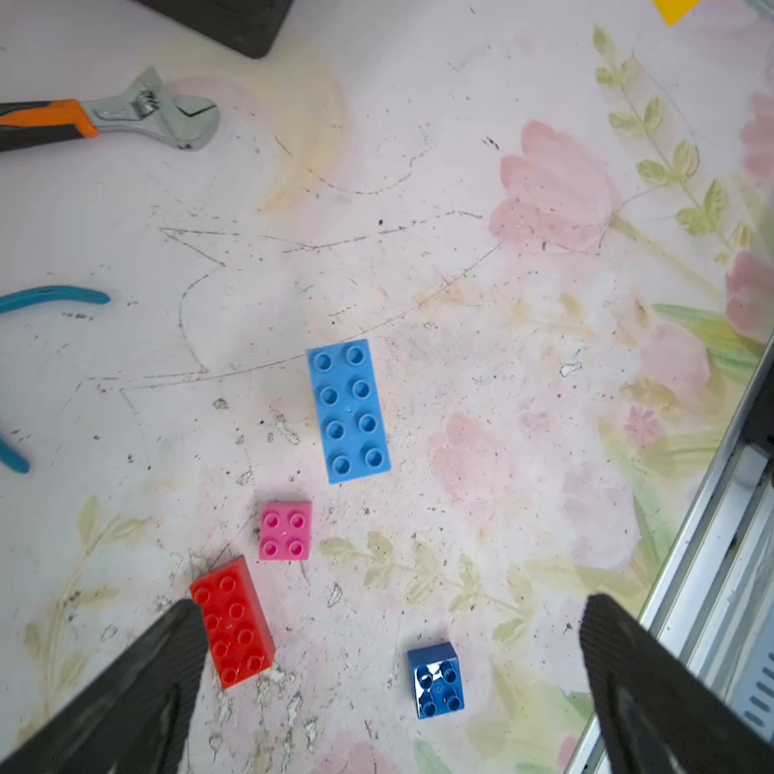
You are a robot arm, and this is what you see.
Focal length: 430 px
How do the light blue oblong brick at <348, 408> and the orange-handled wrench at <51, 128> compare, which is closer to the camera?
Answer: the light blue oblong brick
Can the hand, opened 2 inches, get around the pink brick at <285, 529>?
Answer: yes
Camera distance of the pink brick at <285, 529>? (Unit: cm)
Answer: about 28.0 centimetres
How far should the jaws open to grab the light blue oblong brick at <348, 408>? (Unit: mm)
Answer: about 31 millimetres
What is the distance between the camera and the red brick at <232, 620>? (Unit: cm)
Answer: about 27.3 centimetres
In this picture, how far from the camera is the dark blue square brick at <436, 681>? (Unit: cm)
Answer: about 28.5 centimetres
